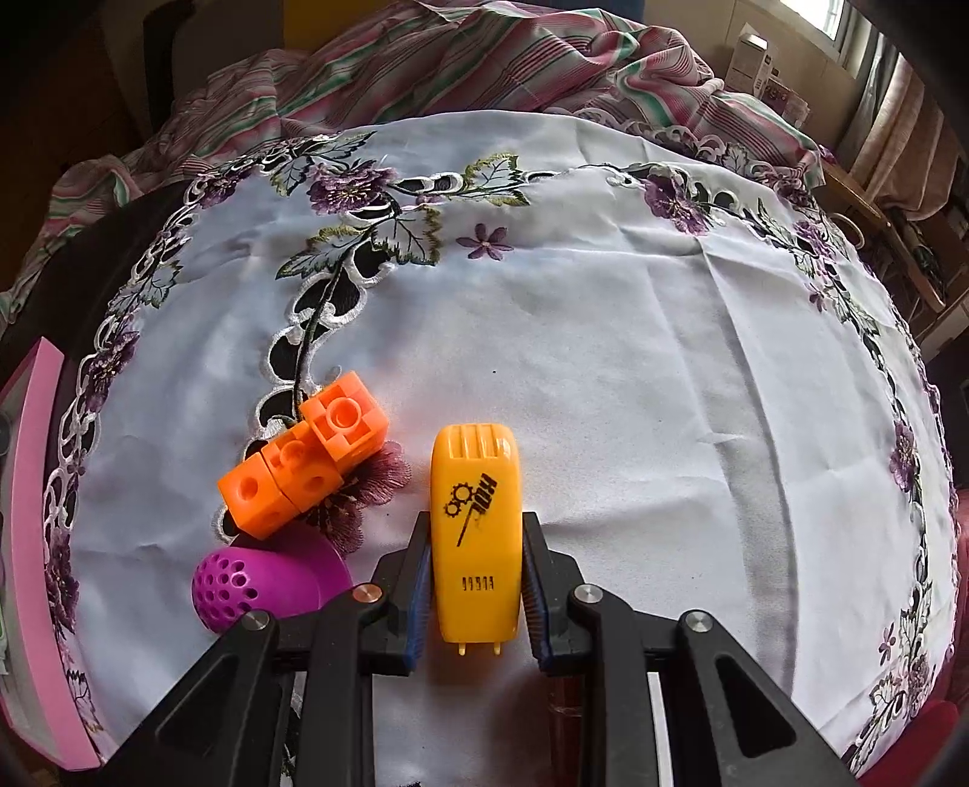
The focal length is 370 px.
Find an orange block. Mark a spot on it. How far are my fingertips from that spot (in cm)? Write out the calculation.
Where the fingertips would meet: at (479, 525), depth ~ 12.9 cm
Orange block: at (344, 416), depth ~ 10.3 cm
Ahead = object depth - fingertip depth = 10.3 - 12.9 = -2.6 cm
Right of the fingertips ~ -3.9 cm
Down from the fingertips ~ -3.8 cm
Distance = sqrt(ahead**2 + right**2 + down**2) = sqrt((-2.6)**2 + (-3.9)**2 + (-3.8)**2) = 6.0 cm
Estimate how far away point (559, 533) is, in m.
0.127
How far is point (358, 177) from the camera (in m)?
0.214
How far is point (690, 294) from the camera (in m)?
0.176
